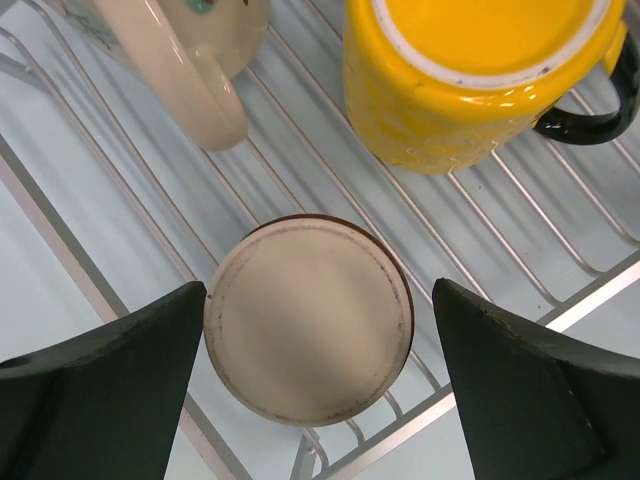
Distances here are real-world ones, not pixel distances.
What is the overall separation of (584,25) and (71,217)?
0.29 m

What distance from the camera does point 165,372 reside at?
11.2 centimetres

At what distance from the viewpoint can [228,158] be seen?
0.826 ft

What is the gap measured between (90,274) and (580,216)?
26.0 cm

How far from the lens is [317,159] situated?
24.4 centimetres

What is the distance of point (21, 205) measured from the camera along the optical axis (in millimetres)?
166

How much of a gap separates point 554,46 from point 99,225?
0.885 feet

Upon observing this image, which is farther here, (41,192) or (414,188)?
(414,188)

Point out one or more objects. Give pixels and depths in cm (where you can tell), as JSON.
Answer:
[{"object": "wires", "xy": [566, 243]}, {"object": "upside-down yellow cup", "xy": [470, 70], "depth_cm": 11.5}, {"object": "cream handled cup", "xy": [190, 70], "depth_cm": 13.7}]

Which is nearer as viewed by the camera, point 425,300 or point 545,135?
point 545,135

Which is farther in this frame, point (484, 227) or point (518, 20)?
point (484, 227)

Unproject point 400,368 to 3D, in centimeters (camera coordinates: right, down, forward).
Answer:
(2.4, 3.9, 12.0)

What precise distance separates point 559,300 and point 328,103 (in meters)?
0.18

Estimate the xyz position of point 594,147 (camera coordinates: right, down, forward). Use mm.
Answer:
(158, -56, 226)

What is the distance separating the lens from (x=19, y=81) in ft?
0.88

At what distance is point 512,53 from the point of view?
0.11 m

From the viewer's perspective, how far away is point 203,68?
0.17m

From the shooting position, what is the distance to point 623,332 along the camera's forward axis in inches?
8.95
